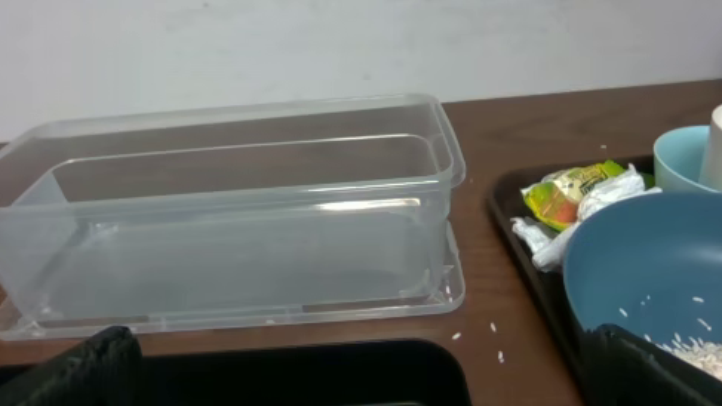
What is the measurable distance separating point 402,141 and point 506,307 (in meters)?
0.143

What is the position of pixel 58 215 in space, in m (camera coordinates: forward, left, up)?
(0.271, 0.172, -0.007)

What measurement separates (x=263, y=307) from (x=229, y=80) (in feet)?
1.142

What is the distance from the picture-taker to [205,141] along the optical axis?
1.249 ft

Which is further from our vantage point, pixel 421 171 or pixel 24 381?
pixel 421 171

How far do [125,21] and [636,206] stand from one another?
54.4 cm

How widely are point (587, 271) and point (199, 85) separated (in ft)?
1.571

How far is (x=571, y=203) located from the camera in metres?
0.358

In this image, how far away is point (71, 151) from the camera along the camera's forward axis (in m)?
0.380

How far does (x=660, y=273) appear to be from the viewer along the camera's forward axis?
320 mm

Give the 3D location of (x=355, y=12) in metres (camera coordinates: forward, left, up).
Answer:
(0.547, 0.007, 0.220)

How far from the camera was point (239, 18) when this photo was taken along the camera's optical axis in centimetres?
54.3

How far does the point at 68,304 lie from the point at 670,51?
0.697 m

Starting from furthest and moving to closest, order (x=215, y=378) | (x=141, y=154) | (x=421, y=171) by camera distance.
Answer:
(x=141, y=154) > (x=421, y=171) > (x=215, y=378)

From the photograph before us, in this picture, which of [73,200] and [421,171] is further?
[73,200]

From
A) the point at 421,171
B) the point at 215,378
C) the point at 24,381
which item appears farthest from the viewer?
the point at 421,171

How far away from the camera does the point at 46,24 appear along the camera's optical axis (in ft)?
1.749

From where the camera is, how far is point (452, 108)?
23.56 inches

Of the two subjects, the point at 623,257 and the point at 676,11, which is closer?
the point at 623,257

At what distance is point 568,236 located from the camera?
323 millimetres

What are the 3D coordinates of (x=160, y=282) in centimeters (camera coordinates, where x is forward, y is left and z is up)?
(31.4, 13.0, -5.1)

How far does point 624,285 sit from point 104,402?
1.029ft

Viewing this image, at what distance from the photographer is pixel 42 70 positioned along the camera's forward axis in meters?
0.561
